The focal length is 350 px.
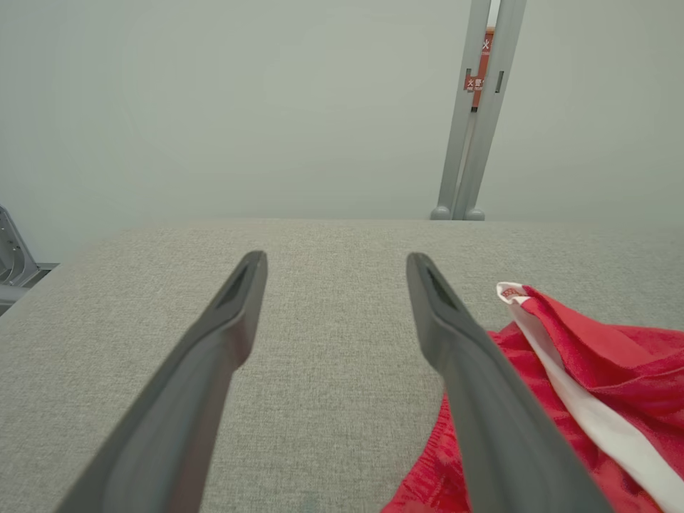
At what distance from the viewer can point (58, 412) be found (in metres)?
0.21

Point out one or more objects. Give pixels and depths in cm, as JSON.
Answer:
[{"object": "garment", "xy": [618, 398], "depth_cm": 18.3}]

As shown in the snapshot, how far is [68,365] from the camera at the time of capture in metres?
0.24

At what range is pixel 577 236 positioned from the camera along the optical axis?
1.303 ft

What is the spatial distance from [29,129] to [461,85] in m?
0.83

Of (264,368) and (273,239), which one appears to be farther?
(273,239)

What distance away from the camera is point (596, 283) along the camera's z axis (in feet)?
1.04

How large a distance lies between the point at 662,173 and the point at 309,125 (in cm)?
69.2

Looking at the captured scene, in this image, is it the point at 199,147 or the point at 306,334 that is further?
the point at 199,147

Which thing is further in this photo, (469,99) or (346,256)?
(469,99)

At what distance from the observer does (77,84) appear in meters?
0.59

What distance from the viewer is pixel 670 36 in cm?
54.4

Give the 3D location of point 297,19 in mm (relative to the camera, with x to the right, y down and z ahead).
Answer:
(-72, -384, 542)

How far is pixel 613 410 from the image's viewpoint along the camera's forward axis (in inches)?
7.26

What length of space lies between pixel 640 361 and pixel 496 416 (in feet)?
0.60

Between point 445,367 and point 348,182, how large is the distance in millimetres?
649

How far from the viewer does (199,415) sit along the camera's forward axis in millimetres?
63

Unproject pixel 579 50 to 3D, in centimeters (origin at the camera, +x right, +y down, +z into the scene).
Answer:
(38.8, -33.7, 55.9)
